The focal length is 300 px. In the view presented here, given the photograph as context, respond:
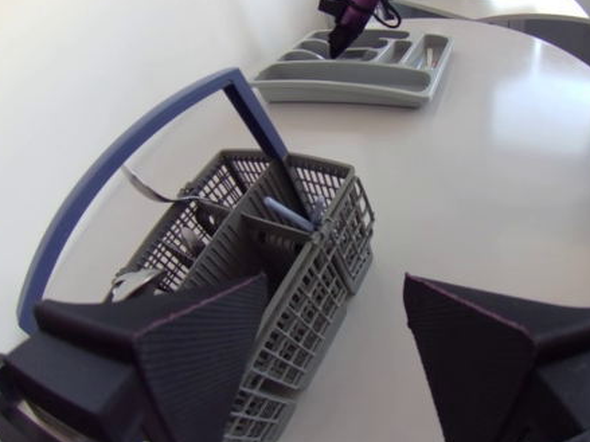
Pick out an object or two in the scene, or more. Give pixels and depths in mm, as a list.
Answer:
- basket (260, 246): 246 mm
- organizer (360, 70): 491 mm

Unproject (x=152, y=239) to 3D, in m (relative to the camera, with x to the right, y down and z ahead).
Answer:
(-0.125, 0.018, 0.247)

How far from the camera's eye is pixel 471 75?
17.31 inches

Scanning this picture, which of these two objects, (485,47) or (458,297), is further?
(485,47)

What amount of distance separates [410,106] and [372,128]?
0.075 metres

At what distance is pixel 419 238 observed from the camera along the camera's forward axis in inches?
11.38

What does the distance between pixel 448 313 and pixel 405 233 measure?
0.243 m

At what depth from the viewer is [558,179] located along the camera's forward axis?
25.8 cm

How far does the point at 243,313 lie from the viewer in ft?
0.270

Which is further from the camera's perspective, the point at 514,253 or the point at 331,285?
the point at 514,253

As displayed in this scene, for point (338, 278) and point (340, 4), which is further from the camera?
point (340, 4)

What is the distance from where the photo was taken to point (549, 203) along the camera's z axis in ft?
0.814

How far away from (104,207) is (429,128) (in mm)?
651

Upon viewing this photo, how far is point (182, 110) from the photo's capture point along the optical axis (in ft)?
0.530

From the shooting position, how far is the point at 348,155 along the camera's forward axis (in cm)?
40.5

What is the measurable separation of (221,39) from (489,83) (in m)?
0.721

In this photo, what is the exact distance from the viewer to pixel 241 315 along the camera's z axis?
0.264 ft

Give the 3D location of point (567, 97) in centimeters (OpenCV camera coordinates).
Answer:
(45.3, -20.5, 32.6)
